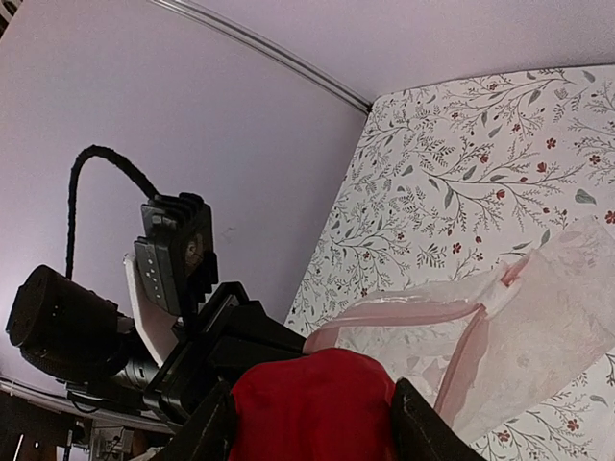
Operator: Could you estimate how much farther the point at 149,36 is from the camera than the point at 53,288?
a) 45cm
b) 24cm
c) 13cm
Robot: a) 45cm
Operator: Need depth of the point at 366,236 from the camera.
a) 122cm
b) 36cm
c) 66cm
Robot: c) 66cm
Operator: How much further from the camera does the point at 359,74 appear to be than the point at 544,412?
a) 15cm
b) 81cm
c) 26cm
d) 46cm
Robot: d) 46cm
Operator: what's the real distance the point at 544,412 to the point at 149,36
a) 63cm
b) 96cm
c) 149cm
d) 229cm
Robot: b) 96cm
